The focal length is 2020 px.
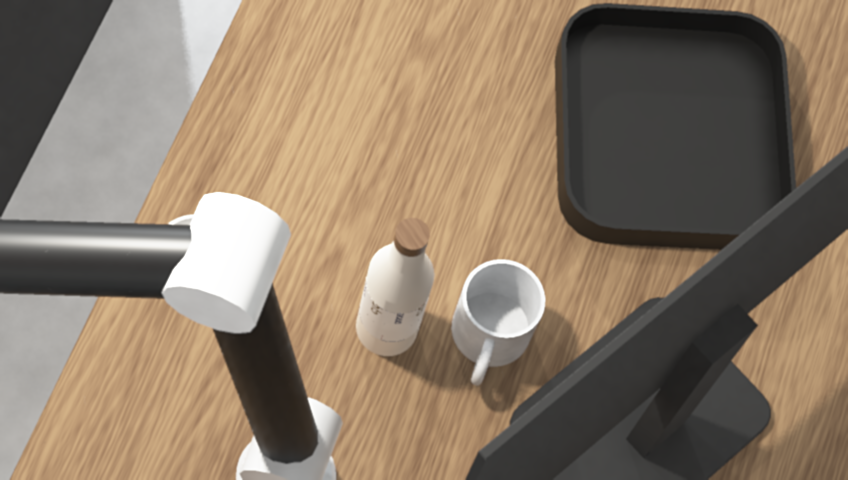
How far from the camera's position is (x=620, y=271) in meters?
2.010

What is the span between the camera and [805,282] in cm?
202.9

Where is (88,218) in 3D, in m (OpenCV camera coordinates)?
(-0.469, -0.030, 2.824)

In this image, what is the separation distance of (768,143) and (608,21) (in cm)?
20.9

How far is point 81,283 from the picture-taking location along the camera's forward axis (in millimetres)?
1432

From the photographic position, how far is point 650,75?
209.8 cm

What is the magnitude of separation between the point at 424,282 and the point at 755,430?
14.83 inches

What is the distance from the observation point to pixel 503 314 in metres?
1.973

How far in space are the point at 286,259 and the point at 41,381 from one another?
2.817ft

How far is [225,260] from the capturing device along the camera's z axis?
1408mm

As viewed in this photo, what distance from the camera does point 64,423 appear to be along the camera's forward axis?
188.5 centimetres

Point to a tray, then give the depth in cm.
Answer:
[670,124], 207.8 cm

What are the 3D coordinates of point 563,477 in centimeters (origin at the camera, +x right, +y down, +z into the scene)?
(13.2, 22.4, 190.9)

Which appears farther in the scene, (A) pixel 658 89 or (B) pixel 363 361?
(A) pixel 658 89

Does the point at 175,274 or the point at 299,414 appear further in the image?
the point at 299,414

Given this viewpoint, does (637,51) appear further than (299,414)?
Yes

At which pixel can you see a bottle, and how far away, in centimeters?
(396, 291), 180.9 centimeters

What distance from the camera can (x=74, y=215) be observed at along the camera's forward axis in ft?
9.264

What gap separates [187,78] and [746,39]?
3.447 ft
